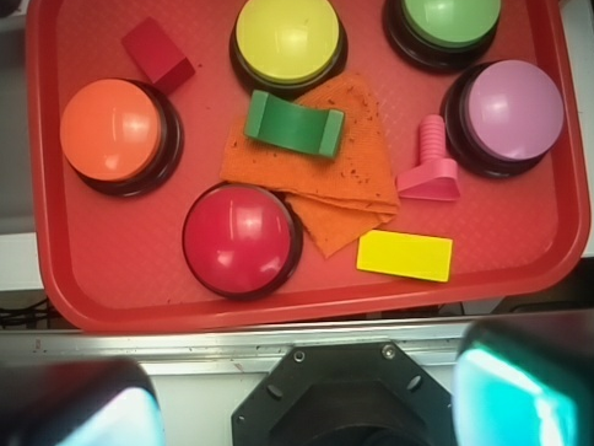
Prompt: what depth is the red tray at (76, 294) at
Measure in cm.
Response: 28.8cm

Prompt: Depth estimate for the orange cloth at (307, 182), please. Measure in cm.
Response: 28.4cm

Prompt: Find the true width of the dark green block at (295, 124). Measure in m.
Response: 0.032m

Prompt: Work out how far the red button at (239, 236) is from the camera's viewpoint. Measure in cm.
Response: 26.8cm

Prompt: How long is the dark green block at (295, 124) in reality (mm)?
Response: 62mm

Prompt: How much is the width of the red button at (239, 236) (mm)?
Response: 80mm

